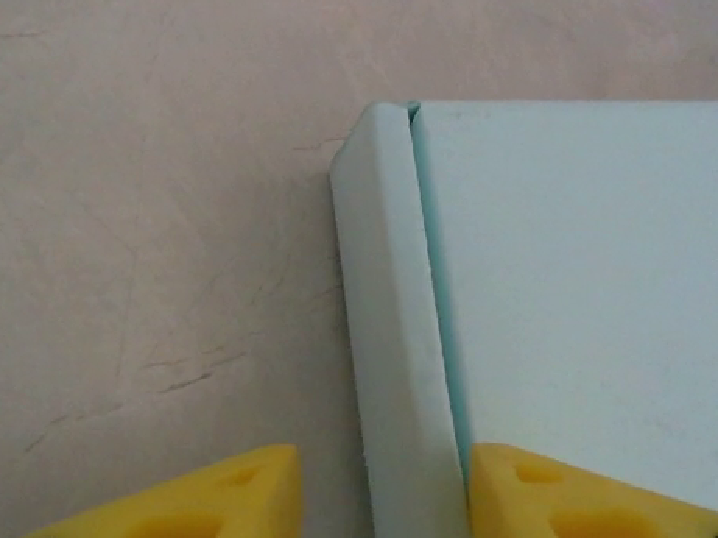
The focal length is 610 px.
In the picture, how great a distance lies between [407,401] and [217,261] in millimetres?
46

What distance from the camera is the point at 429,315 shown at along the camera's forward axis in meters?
0.103

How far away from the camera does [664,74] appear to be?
0.258 m

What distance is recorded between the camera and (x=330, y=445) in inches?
5.21

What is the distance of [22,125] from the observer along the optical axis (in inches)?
4.00

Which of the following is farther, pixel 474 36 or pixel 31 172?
pixel 474 36

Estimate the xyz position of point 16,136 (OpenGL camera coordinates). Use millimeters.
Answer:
(-56, 22, -101)

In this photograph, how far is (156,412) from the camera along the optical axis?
110mm

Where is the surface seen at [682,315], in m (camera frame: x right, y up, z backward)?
(0.067, -0.010, -0.124)

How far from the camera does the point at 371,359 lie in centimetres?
11.9

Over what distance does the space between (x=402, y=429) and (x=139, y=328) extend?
0.050m

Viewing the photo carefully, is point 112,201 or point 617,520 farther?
point 112,201

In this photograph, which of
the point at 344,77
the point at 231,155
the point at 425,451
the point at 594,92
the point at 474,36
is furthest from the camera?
the point at 594,92

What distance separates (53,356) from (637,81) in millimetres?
234

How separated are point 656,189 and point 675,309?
0.084 ft

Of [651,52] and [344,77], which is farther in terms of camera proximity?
[651,52]

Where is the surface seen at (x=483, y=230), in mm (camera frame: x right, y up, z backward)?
(23, 7, -110)

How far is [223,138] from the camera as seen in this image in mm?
124

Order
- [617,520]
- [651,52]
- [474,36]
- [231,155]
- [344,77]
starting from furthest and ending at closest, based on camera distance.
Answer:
1. [651,52]
2. [474,36]
3. [344,77]
4. [231,155]
5. [617,520]

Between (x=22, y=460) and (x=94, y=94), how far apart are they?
0.205ft

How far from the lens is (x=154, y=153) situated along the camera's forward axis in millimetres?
115

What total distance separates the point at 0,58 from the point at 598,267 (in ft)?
0.371

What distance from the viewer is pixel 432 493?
97 mm
